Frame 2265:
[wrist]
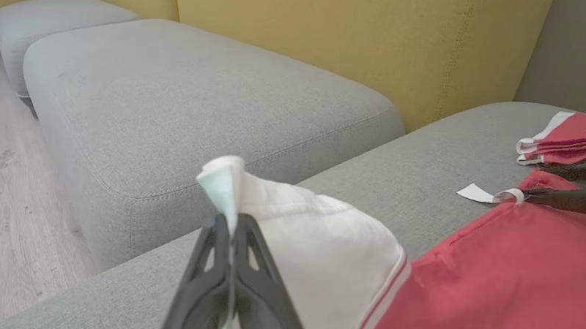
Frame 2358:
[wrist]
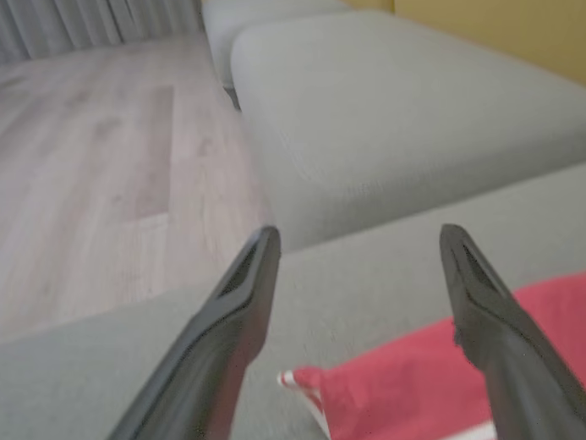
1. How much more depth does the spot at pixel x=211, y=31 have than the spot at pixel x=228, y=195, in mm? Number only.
502
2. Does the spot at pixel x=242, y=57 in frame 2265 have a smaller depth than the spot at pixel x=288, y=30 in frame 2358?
Yes
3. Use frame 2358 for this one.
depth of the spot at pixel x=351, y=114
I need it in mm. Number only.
626
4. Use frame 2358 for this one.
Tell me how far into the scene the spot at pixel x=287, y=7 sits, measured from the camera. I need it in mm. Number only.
1580
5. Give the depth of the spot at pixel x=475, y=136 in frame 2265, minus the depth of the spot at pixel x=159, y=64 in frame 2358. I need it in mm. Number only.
-2028
